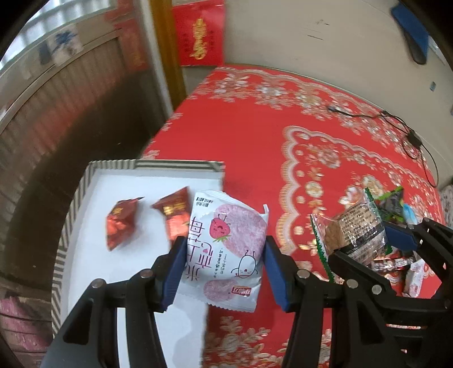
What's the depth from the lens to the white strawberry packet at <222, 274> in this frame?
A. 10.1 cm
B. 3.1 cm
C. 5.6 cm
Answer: A
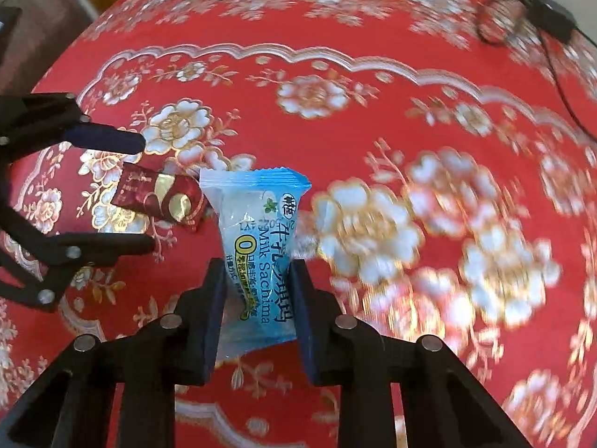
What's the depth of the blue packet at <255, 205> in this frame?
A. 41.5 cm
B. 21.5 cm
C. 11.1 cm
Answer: C
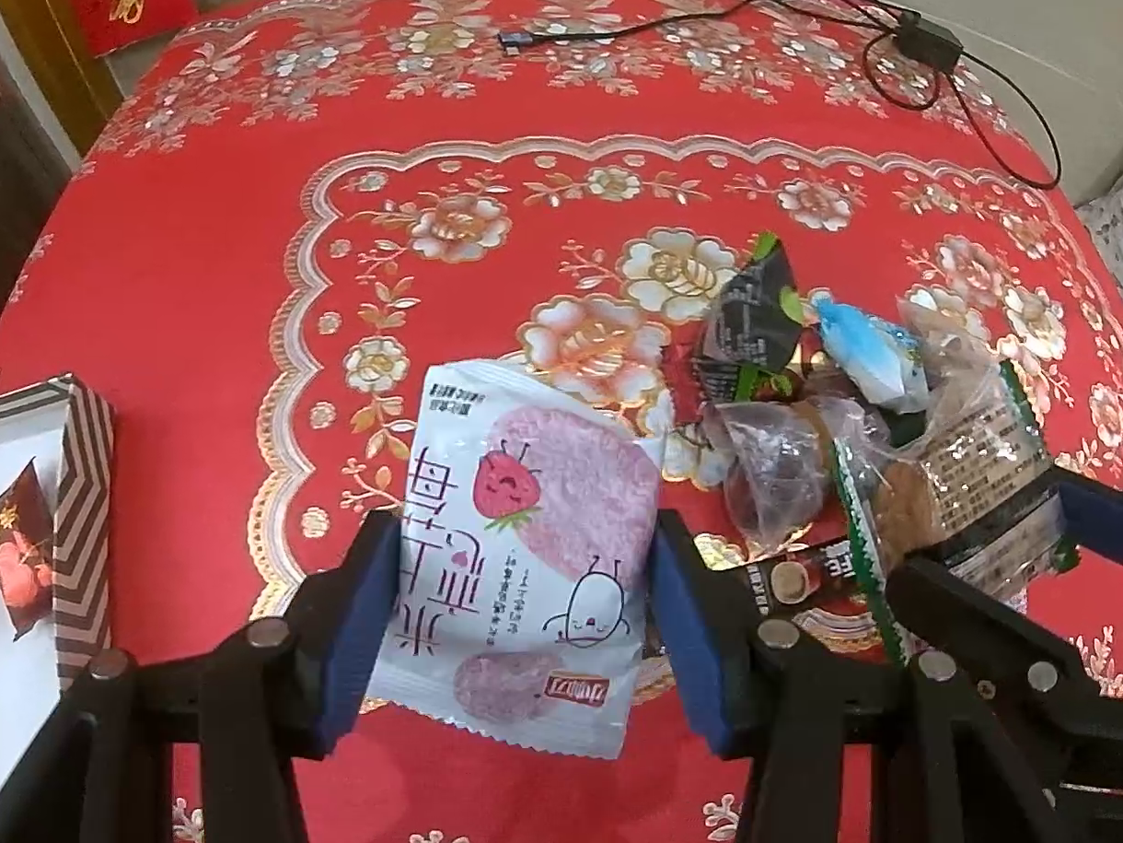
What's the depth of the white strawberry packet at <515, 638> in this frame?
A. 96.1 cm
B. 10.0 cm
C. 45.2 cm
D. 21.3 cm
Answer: B
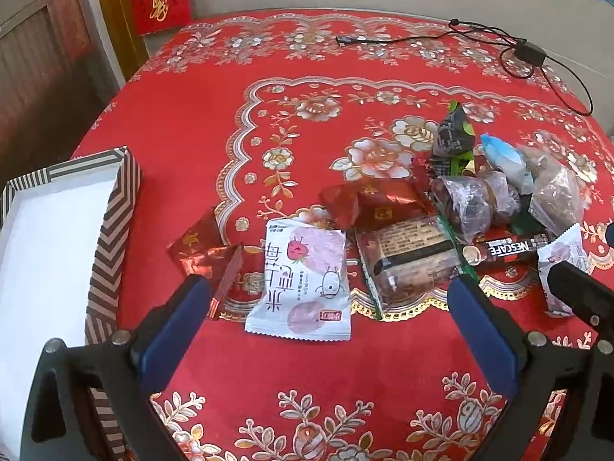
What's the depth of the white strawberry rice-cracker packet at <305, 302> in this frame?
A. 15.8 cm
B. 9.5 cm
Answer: A
